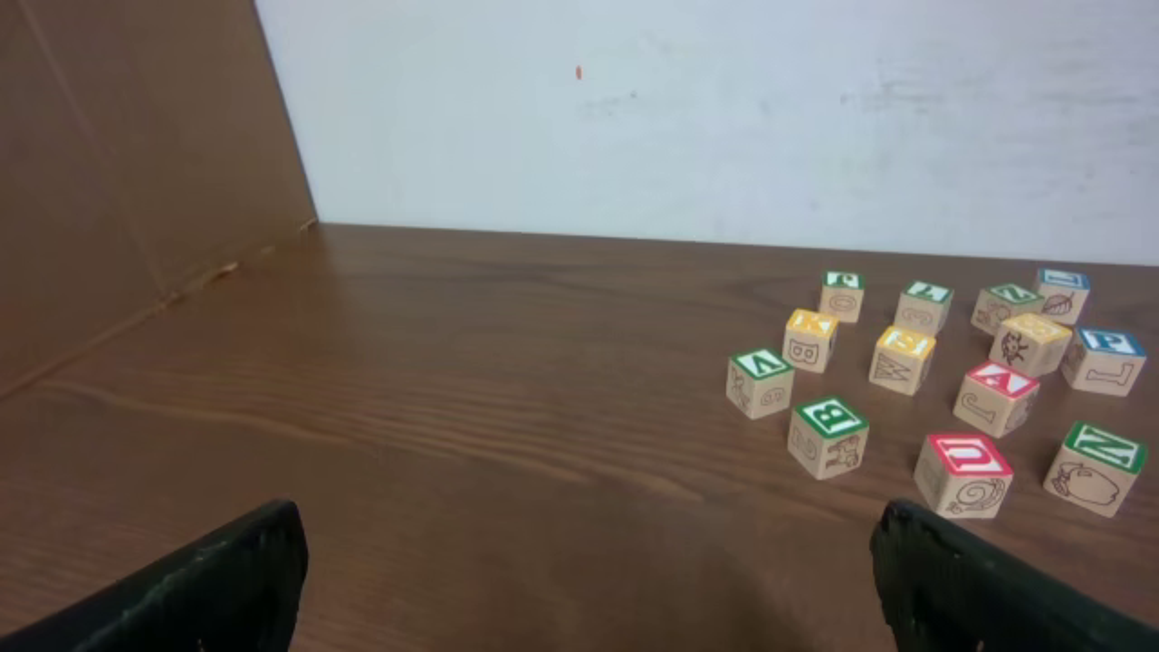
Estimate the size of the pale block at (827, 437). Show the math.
Actual size ≈ 4.5 cm
Edge pixels: (788, 449), (868, 425)
Apparent size = √((868 − 788)² + (449 − 425)²) = 84 px
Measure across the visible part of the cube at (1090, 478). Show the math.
Actual size ≈ 3.8 cm
Edge pixels: (1078, 504), (1112, 436)
Apparent size = √((1112 − 1078)² + (504 − 436)²) = 76 px
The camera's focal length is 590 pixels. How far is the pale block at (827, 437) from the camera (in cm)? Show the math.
Depth = focal length × actual size / apparent size = 590 × 4.5 / 84 = 31.6 cm
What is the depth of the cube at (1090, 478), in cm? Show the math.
Depth = focal length × actual size / apparent size = 590 × 3.8 / 76 = 29.5 cm
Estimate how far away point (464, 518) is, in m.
0.315
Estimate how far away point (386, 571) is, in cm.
28.9
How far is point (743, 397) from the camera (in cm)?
37.2
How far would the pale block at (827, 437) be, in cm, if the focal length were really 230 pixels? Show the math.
Depth = focal length × actual size / apparent size = 230 × 4.5 / 84 = 12.3 cm
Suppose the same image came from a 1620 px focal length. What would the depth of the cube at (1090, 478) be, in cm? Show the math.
Depth = focal length × actual size / apparent size = 1620 × 3.8 / 76 = 81.0 cm
